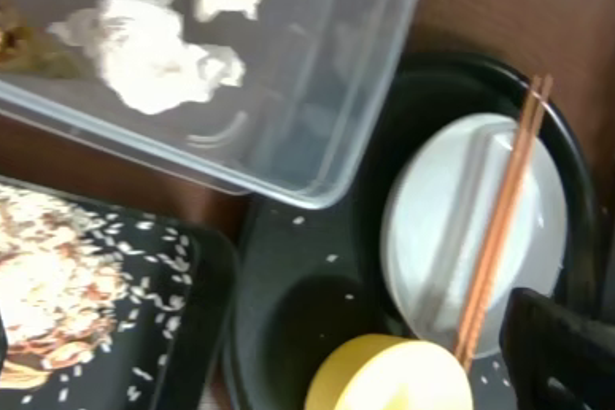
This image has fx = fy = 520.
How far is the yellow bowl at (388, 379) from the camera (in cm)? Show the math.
True size ~ 10.5 cm
Edge pixels: (315, 377), (466, 377)
Size in pixels = 466 - 315 = 151 px
Depth = focal length * true size / size in pixels = 520 * 10.5 / 151 = 36.2 cm
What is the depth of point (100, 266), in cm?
29.2
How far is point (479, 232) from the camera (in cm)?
41.7
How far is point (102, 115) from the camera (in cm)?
28.7
